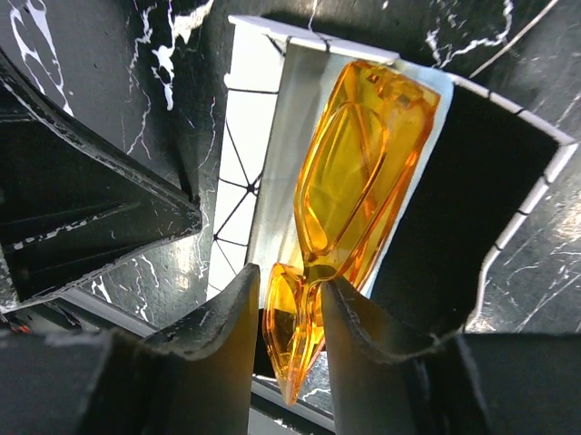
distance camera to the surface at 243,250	19 cm
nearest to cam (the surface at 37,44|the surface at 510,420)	The surface at 510,420
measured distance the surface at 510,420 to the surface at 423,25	11 cm
